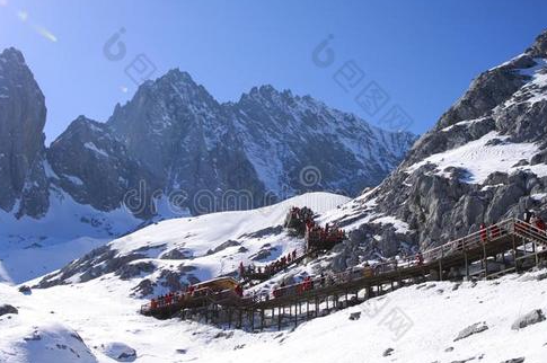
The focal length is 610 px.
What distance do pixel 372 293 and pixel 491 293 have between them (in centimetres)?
1495

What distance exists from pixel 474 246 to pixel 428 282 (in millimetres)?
3564

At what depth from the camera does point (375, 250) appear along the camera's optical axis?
6614 cm

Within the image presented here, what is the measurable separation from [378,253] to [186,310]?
22014 mm

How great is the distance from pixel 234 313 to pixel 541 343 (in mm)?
37228

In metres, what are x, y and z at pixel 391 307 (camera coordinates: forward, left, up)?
(34.58, -6.63, -7.05)

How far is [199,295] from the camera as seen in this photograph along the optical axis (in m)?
54.0

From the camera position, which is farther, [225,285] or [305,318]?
[225,285]

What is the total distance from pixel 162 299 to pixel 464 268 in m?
28.7

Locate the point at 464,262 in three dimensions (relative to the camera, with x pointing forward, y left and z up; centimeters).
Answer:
(3970, -1220, -517)

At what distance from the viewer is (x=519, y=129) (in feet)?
258

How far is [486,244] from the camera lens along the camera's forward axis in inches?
1442

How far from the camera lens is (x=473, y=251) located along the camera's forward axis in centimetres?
3792

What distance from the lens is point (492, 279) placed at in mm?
33435

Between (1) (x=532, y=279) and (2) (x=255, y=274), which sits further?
(2) (x=255, y=274)

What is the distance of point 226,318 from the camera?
52.4 metres

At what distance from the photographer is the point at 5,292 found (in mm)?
64677

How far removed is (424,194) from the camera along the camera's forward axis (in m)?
69.2

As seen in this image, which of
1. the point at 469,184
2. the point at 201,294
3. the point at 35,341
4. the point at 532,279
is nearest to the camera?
the point at 532,279

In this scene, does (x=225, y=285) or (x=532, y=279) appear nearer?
(x=532, y=279)

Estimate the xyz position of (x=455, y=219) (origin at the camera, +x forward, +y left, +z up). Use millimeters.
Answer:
(62410, -18285, -3811)

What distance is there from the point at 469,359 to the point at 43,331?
31.5 meters

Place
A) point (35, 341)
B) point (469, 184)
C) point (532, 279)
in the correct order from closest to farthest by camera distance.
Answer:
point (532, 279) < point (35, 341) < point (469, 184)
